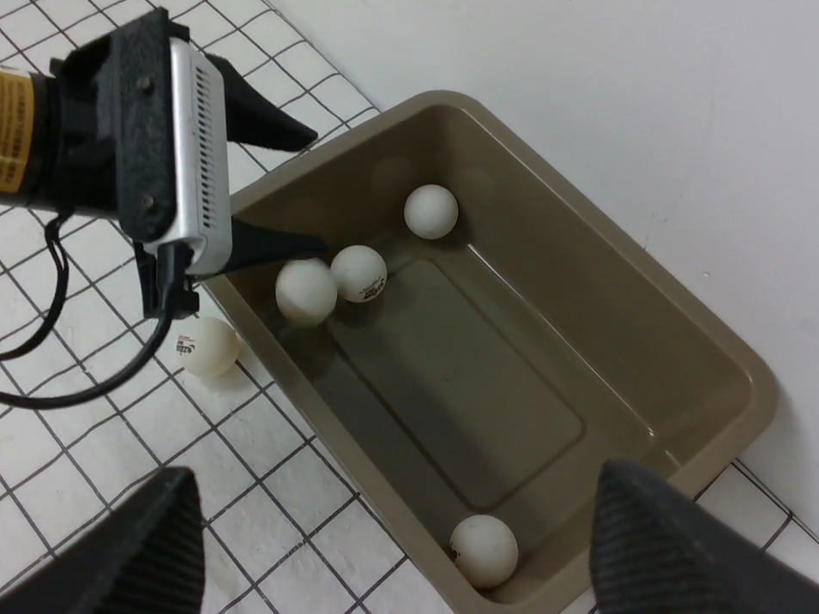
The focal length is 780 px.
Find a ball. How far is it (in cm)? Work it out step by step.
Pixel: (481, 542)
Edges: (464, 521), (505, 579)
Size in the image = √((505 - 464)² + (579 - 521)²) = 71 px
Real size ≈ 3.9 cm
Depth = focal length · real size / size in the image = 780 · 3.9 / 71 = 42.8 cm
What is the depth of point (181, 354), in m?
0.53
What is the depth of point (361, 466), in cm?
40.6
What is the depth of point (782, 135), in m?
0.38
